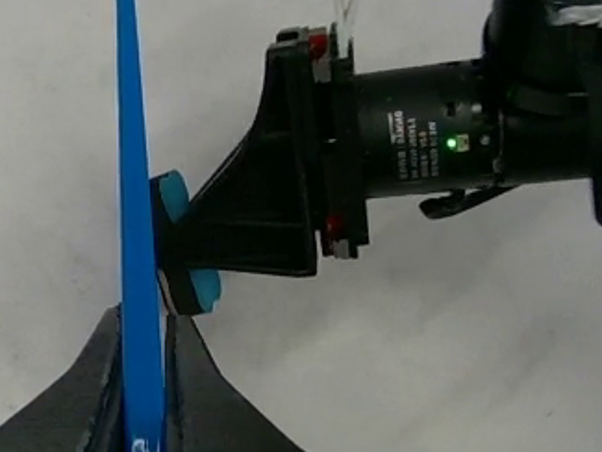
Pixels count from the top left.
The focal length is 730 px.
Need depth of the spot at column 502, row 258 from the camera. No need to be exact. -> Close to 53 centimetres.
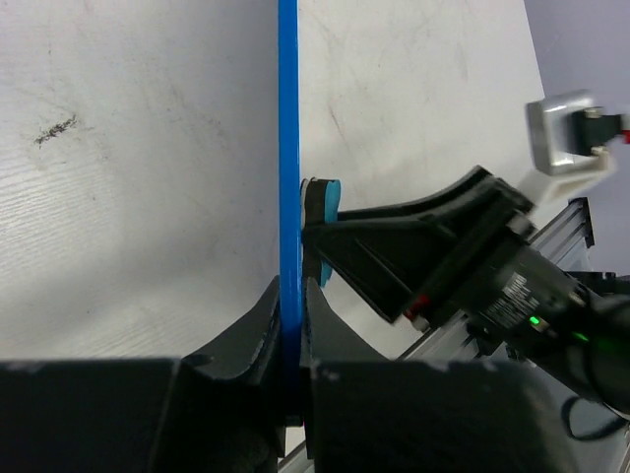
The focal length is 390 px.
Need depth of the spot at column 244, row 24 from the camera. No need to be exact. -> Close to 31 centimetres.
